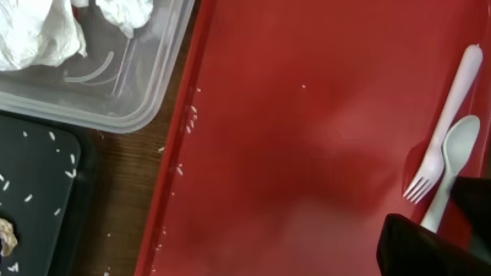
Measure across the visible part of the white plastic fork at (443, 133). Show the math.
Physical span ≈ 15.5 cm
Endpoints: (414, 203), (480, 49)
Span in pixels = √((480 - 414)² + (203 - 49)²) = 168 px
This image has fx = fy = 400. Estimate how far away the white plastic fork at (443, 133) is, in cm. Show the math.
Depth = focal length × physical span / span in pixels = 400 × 15.5 / 168 = 36.9 cm
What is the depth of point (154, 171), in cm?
29.6
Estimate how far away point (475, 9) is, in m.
0.376
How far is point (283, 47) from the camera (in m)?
0.321
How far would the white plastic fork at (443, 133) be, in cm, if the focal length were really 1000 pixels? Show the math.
Depth = focal length × physical span / span in pixels = 1000 × 15.5 / 168 = 92.3 cm
